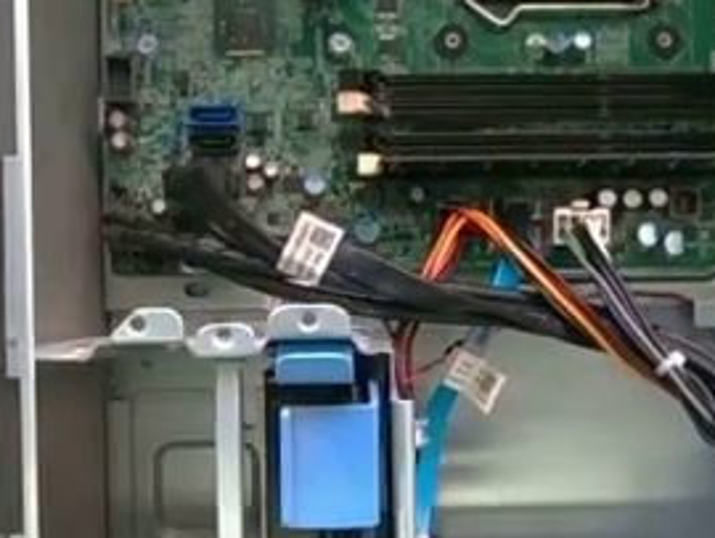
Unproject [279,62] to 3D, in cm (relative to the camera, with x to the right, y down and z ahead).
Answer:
(-2.6, -7.1, 36.6)

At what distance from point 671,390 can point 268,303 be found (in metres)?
0.143

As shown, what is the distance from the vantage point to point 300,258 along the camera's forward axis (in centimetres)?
29.6

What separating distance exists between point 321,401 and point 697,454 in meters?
0.206

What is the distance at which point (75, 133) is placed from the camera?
1.098 ft

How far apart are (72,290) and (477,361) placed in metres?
0.127

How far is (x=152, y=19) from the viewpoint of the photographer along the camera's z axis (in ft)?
1.204

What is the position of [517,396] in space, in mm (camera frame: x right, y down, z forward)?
(59, 47, 379)

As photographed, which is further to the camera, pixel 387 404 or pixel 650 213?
pixel 650 213

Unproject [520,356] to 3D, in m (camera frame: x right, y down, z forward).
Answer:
(0.060, 0.032, 0.379)

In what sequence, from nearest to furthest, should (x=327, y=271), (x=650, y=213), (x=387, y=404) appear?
(x=387, y=404) < (x=327, y=271) < (x=650, y=213)

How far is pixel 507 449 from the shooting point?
0.379 meters

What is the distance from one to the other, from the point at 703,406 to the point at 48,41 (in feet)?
0.718

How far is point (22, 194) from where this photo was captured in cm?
21.4

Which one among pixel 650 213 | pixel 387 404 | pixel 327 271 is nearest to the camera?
pixel 387 404

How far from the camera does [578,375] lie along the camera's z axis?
0.379 meters

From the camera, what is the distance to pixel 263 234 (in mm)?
300

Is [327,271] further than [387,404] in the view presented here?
Yes

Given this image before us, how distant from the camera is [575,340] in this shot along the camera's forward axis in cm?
31.4

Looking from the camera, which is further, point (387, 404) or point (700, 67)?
point (700, 67)

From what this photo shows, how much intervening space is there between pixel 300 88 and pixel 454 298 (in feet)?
0.349

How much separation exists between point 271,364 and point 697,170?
194 mm

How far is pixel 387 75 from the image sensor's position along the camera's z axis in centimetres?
35.9
